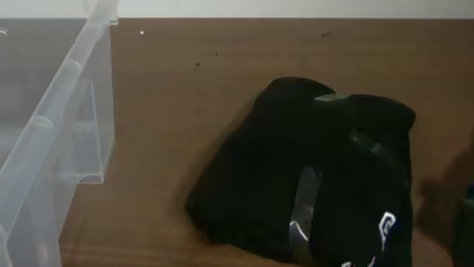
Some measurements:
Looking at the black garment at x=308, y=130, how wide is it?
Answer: 13 centimeters
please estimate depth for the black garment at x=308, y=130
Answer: Its depth is about 31 centimeters.
